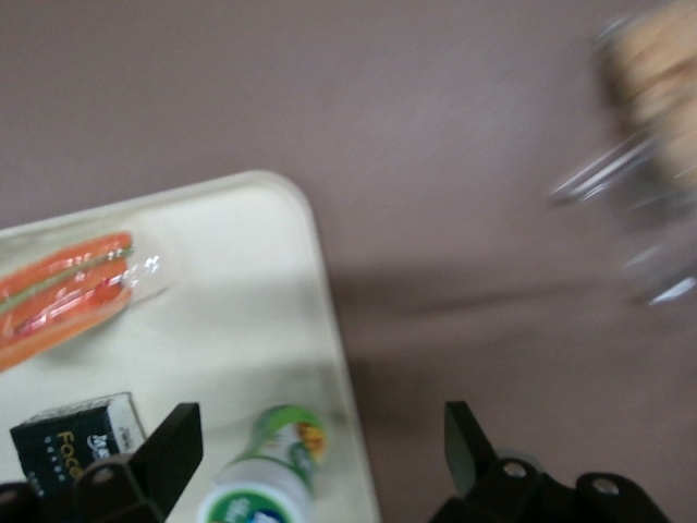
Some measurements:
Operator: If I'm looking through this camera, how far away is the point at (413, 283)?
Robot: Its depth is about 0.263 metres.
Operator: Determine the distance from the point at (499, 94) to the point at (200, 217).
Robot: Estimated: 0.197 metres.
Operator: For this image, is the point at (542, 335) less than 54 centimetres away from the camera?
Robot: Yes
